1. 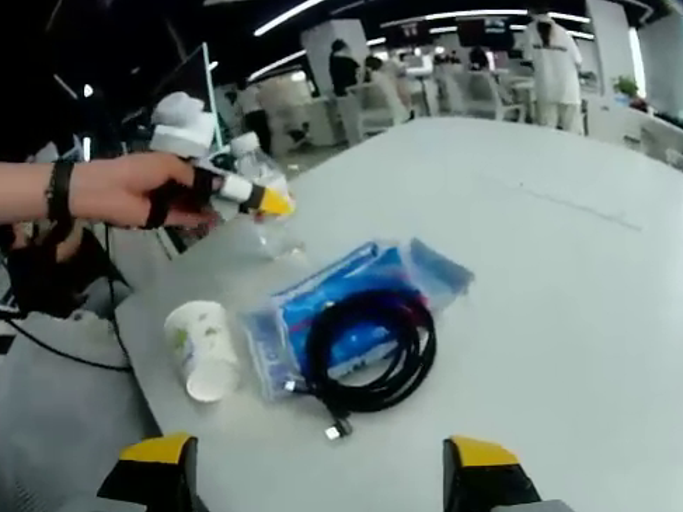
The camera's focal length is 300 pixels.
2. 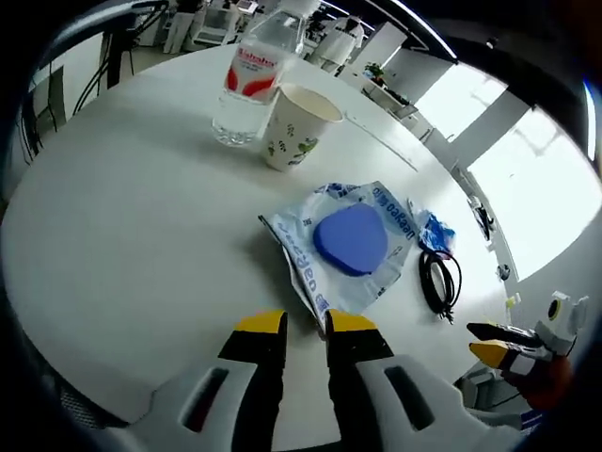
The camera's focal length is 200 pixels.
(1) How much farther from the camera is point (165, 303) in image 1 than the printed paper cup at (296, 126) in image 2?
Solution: 24.6 centimeters
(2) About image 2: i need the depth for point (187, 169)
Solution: roughly 15.5 centimeters
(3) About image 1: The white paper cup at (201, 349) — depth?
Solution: roughly 22.3 centimeters
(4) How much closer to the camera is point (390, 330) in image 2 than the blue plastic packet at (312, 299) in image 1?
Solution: 8.5 centimeters
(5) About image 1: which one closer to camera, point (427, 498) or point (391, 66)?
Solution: point (427, 498)
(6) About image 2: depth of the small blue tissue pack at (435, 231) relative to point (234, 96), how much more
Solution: roughly 19.7 centimeters
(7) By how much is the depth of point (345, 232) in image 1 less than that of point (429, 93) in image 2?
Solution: 261.6 centimeters
